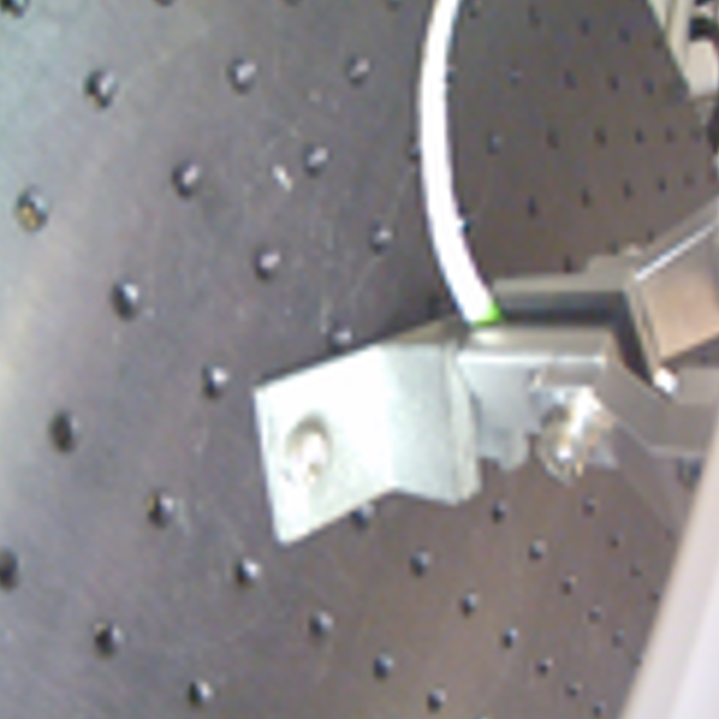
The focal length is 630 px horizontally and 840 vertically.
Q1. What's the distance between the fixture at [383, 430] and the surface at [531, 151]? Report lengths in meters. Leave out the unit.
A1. 0.097

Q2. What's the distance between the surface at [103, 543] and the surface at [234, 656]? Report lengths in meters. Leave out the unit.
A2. 0.038

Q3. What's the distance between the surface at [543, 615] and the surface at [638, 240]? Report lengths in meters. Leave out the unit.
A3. 0.126

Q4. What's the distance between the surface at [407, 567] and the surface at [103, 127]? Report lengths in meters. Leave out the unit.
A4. 0.116

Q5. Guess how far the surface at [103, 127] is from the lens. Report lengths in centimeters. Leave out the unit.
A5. 12.4

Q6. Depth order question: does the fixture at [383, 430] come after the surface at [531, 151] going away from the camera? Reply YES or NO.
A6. NO.

